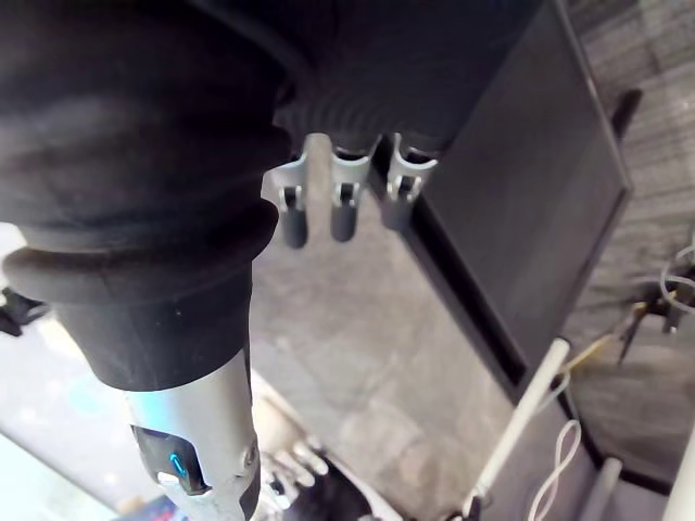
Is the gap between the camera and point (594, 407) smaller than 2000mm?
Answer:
yes
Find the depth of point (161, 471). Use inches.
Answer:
About 3in.
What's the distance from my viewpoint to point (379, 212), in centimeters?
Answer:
It's 27cm away.
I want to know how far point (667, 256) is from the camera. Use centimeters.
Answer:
Maybe 68cm.
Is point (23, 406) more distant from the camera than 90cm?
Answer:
no
